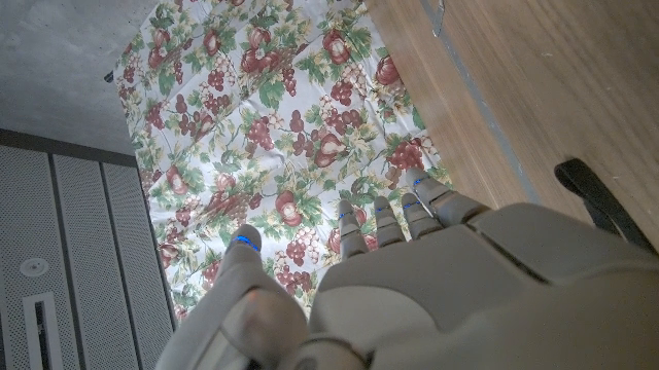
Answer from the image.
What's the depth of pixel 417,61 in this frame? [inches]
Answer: About 15.2 inches from the camera.
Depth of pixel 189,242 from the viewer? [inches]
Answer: Its depth is about 27.5 inches.
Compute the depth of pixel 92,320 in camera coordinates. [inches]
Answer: The camera is 36.3 inches from pixel 92,320.
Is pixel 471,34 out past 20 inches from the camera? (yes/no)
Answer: no
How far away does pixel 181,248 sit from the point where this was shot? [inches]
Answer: Its depth is about 27.9 inches.
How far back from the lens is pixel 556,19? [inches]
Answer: 5.2 inches from the camera.
